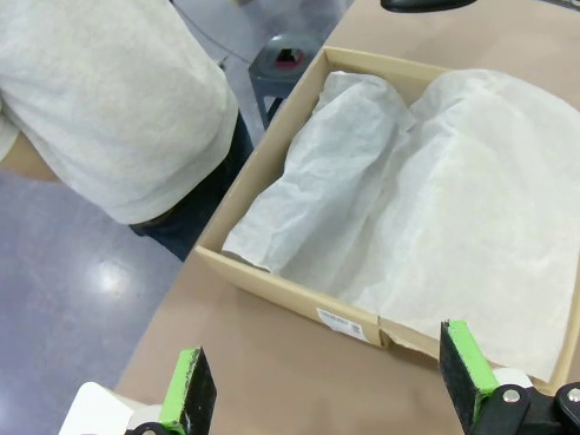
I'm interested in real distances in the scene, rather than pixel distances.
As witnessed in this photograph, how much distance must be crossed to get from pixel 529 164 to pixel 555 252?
0.359ft

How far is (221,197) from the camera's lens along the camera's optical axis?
84.7 cm

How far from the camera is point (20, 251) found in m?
2.029

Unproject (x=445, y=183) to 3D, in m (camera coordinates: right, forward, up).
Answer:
(0.159, 0.418, 0.035)

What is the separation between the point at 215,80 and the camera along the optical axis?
70.3 centimetres

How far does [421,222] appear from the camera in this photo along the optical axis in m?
0.402

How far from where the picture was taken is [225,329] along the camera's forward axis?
1.756ft

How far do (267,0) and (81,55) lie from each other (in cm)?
222.3

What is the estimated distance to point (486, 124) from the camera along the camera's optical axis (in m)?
0.450

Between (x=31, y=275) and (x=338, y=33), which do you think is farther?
(x=31, y=275)

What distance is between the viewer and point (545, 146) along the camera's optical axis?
45.5cm

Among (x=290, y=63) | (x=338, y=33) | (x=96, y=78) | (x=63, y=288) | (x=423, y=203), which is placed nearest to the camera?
(x=423, y=203)

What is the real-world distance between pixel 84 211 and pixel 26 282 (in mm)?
495

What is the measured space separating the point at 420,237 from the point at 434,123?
0.151 meters

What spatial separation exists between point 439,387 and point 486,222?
19.1 centimetres

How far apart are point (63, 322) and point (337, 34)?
1732mm

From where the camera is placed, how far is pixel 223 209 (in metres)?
0.481

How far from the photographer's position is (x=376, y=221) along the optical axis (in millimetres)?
547

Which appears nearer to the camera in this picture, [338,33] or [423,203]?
[423,203]

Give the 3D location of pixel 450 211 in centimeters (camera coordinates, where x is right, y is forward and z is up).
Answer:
(16.2, 41.2, 0.5)

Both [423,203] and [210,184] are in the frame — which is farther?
[210,184]

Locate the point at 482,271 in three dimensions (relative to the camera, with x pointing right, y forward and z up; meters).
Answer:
(0.197, 0.408, -0.057)

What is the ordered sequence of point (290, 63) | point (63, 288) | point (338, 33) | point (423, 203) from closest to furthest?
point (423, 203), point (338, 33), point (290, 63), point (63, 288)
